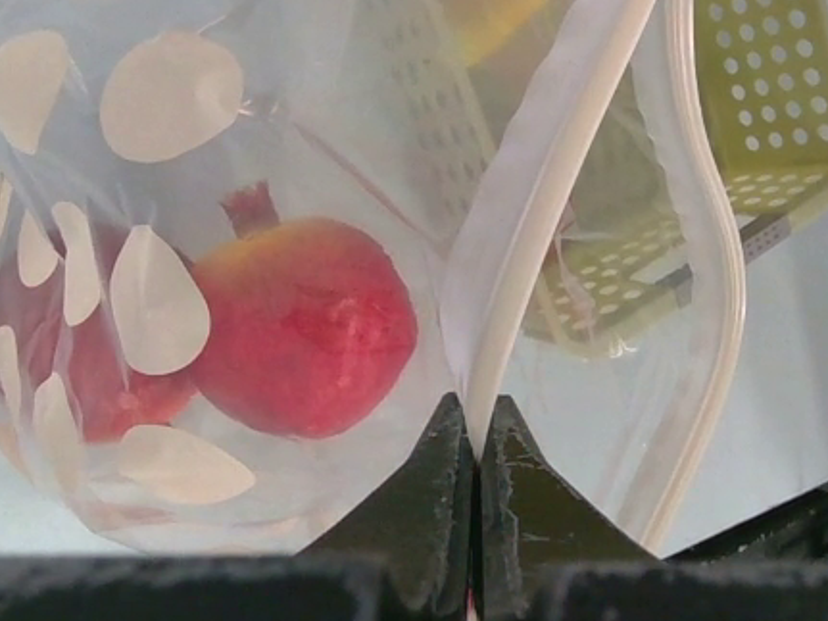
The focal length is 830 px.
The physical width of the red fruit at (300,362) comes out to 72 millimeters.
